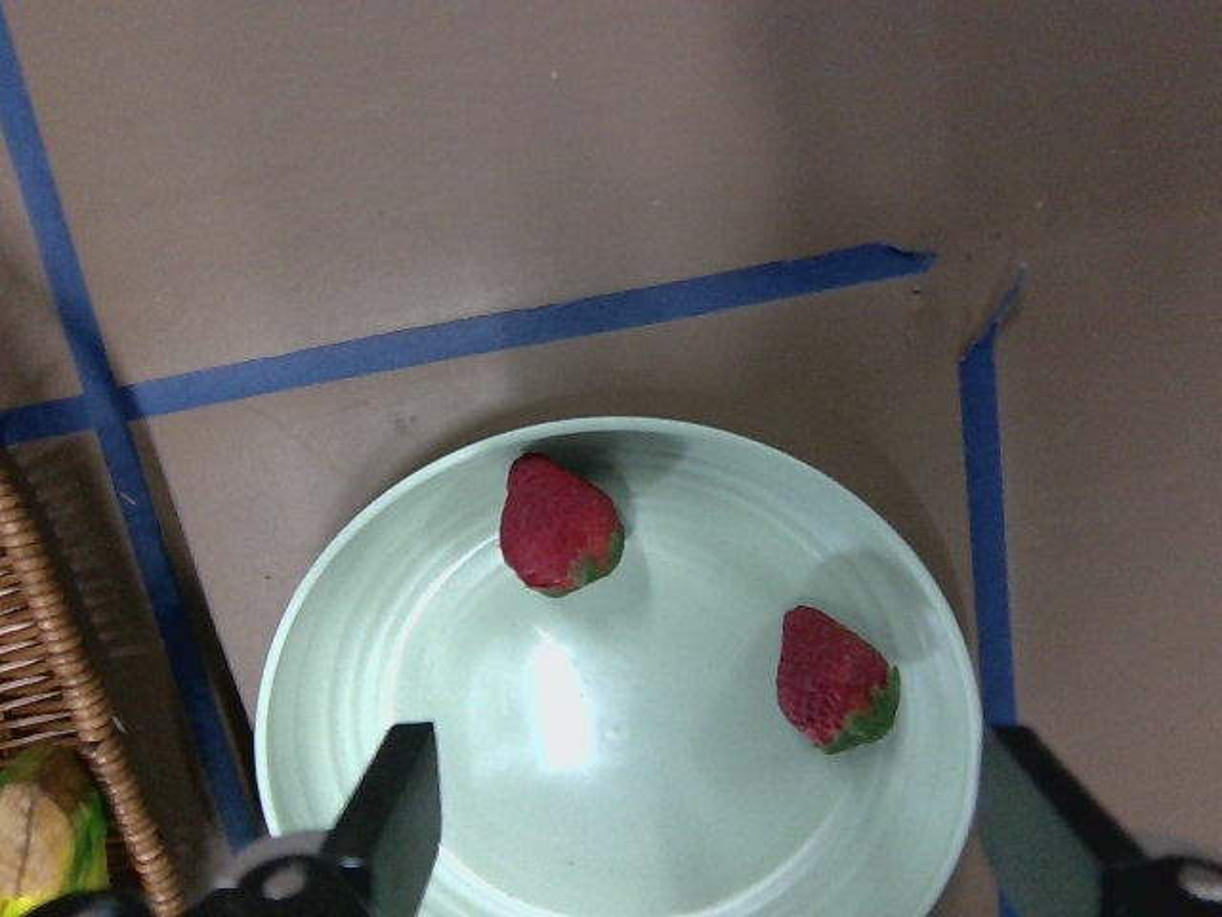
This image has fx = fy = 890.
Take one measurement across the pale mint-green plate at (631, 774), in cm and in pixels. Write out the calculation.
Real size ≈ 18.4 cm
Opposite edges: (266, 667), (970, 667)
Size in the image = 970 - 266 = 704 px
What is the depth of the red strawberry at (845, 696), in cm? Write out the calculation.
Real size ≈ 3.5 cm
Opposite edges: (783, 640), (886, 733)
Size in the image = sqrt((886 - 783)^2 + (733 - 640)^2) = 139 px
Depth = focal length * real size / size in the image = 890 * 3.5 / 139 = 22.4 cm
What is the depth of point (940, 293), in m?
0.236
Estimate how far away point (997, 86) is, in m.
0.222
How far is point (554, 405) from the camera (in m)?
0.245
